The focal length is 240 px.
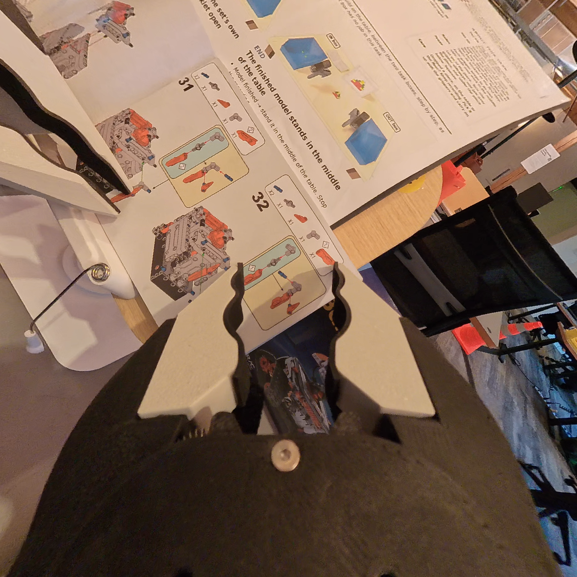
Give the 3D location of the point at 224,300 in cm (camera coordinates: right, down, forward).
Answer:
(-2.6, 0.5, 9.9)

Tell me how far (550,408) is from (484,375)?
192.6 centimetres

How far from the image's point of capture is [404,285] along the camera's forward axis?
116.4 centimetres

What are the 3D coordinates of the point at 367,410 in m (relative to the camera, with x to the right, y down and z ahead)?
(0.021, 0.033, 0.066)

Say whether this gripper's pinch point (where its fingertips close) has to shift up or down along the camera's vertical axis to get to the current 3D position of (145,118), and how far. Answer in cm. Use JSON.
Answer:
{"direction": "up", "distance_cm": 9.9}

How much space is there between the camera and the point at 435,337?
2422 mm

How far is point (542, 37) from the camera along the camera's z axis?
3933mm

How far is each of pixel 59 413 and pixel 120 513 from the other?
10.93 inches

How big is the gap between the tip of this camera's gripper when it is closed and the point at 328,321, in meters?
0.092

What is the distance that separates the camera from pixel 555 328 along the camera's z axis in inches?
169.32

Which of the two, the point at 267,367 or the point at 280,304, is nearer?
the point at 280,304

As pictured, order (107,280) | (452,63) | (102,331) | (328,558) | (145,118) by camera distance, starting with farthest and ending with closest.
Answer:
(102,331), (452,63), (145,118), (107,280), (328,558)

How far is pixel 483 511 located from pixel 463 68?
0.897ft

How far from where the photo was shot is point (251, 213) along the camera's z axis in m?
0.158

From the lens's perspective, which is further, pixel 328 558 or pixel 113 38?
pixel 113 38

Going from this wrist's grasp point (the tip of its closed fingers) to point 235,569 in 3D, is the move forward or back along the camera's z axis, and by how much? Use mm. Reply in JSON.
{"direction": "back", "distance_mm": 116}

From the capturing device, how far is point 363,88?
167 millimetres

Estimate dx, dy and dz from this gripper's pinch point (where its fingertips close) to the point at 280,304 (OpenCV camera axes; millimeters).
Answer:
(-5, 25, 0)

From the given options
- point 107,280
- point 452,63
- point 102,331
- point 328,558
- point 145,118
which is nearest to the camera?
point 328,558

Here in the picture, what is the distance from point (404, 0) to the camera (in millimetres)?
192

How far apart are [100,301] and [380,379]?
33.1 cm

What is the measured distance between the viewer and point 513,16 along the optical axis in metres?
3.999

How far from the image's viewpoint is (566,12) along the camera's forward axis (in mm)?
3678

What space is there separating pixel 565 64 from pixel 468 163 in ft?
9.840

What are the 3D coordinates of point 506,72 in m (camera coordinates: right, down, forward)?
(0.185, -0.183, 0.205)

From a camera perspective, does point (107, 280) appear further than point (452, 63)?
No

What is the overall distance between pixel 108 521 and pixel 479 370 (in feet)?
11.636
